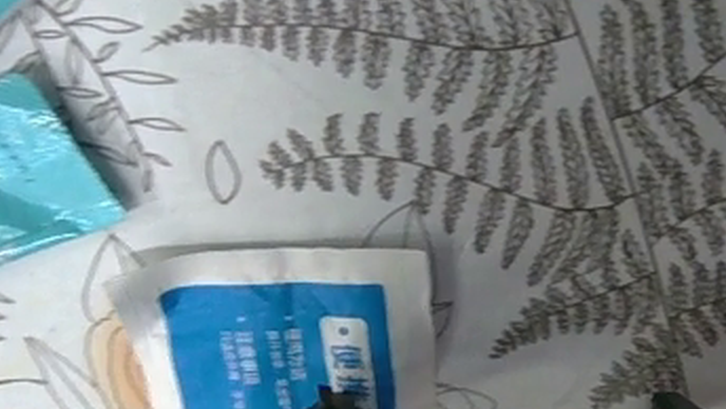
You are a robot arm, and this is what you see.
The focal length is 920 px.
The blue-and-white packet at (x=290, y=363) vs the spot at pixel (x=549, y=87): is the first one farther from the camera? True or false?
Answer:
True.
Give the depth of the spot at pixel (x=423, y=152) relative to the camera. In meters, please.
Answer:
0.134 m.
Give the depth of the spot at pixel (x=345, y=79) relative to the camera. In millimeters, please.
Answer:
132 mm.
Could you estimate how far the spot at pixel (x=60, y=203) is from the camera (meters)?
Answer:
0.142 m.
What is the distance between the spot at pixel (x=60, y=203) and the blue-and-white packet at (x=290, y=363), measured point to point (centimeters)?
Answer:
4.2 cm.
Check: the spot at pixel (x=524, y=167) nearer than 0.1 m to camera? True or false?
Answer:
False.
